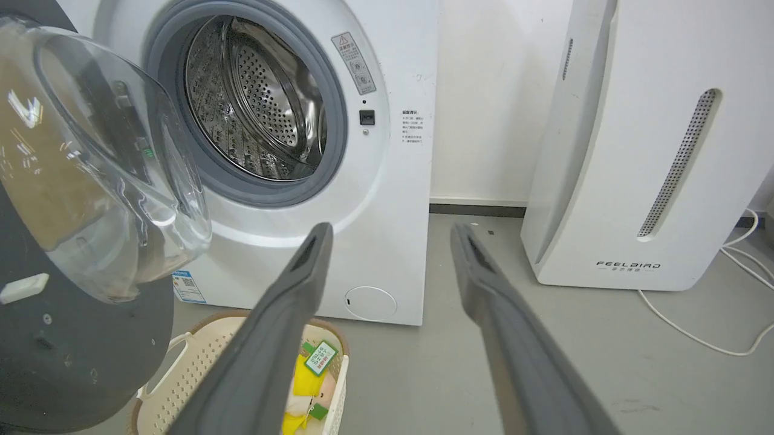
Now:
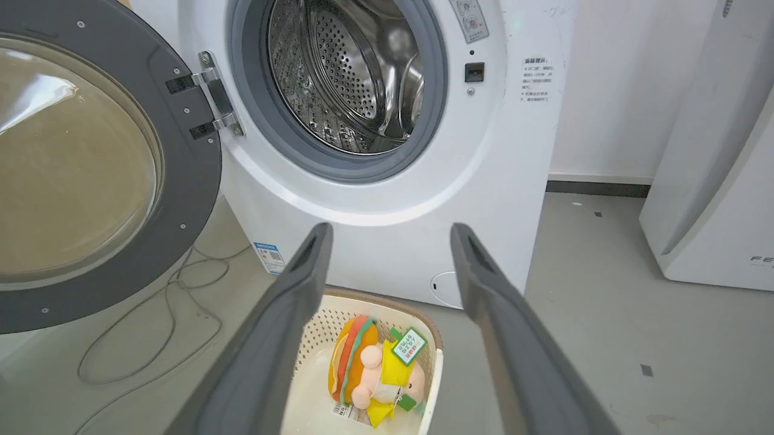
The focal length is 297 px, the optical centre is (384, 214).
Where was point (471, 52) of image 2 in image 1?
[364, 101]
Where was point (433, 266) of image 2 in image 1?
[346, 282]
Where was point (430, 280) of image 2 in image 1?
[343, 296]
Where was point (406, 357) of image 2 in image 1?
[318, 368]
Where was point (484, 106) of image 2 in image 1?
[377, 144]
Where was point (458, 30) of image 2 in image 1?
[352, 84]
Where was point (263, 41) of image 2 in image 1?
[180, 73]
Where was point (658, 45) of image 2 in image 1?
[526, 98]
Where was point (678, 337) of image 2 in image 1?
[547, 330]
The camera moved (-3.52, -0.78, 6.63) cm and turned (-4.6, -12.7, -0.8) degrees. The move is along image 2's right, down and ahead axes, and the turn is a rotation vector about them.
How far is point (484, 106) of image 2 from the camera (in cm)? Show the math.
In image 1: (377, 144)
Lens distortion: small
Corrected for the turn = (377, 144) rotated by (4.6, 12.7, 0.8) degrees = (445, 117)
Shift in x = 445 - 484 = -39 px
Pixels from centre = 445 - 384 = 61 px
Depth = (focal length * move right - pixels from centre * move ahead) / shift = (297 * (-3.52) - 61 * 6.63) / (-39) = (-1045.44 - 404.43) / (-39) = -1449.87 / (-39) = 37.2 cm
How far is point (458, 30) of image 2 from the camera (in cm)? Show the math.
In image 1: (352, 84)
Lens distortion: small
Corrected for the turn = (352, 84) rotated by (4.6, 12.7, 0.8) degrees = (420, 54)
Shift in x = 420 - 458 = -38 px
Pixels from centre = 420 - 384 = 36 px
Depth = (focal length * move right - pixels from centre * move ahead) / shift = (297 * (-3.52) - 36 * 6.63) / (-38) = (-1045.44 - 238.68) / (-38) = -1284.12 / (-38) = 33.8 cm
